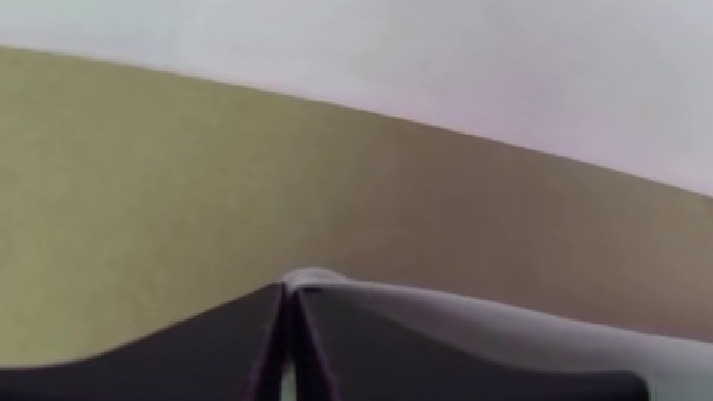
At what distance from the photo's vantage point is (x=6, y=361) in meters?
0.134

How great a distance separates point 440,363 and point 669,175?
0.326m

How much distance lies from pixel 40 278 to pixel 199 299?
0.058 metres

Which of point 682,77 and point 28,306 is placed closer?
point 28,306

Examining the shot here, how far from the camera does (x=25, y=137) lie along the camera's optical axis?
183 millimetres

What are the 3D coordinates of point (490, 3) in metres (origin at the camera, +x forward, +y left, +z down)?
(0.220, -0.064, -0.089)

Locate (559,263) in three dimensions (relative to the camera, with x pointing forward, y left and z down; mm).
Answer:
(229, -96, 31)

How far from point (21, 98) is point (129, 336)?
124mm

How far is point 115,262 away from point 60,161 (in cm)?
5.2

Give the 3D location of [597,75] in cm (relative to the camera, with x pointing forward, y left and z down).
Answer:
(25.4, -13.4, -6.5)

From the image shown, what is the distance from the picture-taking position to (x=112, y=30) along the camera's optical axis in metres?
0.219

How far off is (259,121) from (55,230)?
3.98 inches

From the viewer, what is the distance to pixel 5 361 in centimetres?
13.4

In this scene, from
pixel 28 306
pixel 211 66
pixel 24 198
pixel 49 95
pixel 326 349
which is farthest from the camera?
pixel 211 66

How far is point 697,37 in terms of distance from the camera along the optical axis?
0.233 m

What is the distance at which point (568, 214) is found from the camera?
0.249 meters

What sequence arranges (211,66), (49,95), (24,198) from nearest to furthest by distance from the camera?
(24,198) → (49,95) → (211,66)

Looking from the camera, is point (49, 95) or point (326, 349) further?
point (49, 95)

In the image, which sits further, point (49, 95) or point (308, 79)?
point (308, 79)

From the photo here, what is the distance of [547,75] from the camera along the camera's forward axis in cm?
25.4

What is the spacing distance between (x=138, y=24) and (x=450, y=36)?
149 millimetres

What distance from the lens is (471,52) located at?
24.2 centimetres

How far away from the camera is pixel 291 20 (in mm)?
223
